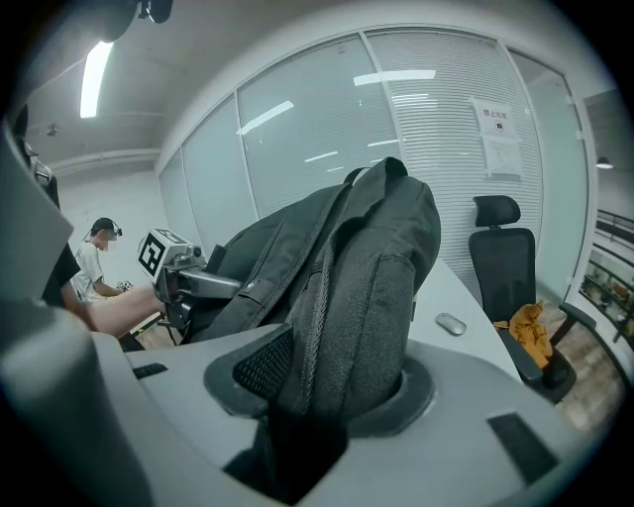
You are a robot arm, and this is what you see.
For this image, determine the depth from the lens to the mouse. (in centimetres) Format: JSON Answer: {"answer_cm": 34.5}
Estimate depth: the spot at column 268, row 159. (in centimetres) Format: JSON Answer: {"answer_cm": 97.3}
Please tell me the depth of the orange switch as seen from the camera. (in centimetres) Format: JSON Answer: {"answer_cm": null}
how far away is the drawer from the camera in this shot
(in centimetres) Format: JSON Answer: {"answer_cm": null}
